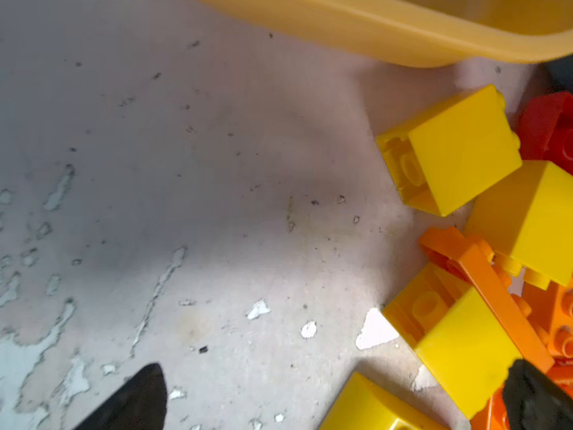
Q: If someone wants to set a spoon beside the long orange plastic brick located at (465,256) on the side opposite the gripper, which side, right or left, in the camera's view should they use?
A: Right
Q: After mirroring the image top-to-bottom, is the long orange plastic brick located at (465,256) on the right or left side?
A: Right
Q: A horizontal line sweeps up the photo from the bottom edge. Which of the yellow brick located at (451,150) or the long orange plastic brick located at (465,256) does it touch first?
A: The long orange plastic brick
